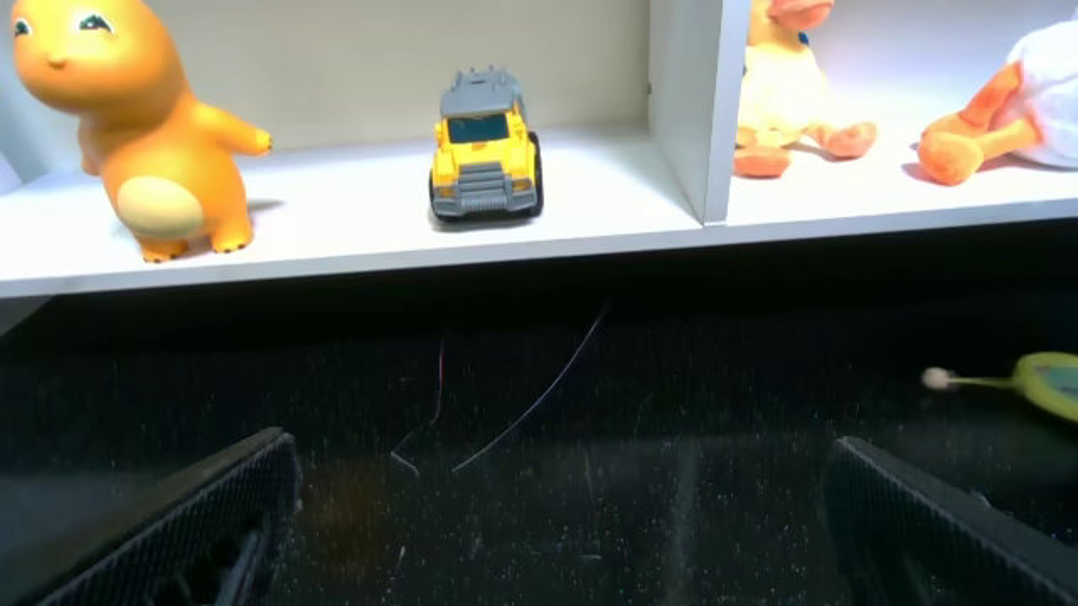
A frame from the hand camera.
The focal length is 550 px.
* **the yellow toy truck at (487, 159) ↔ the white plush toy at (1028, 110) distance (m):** 0.293
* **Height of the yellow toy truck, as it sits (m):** 0.068
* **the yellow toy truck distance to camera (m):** 0.304
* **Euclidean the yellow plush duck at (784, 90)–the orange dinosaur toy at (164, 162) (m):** 0.360
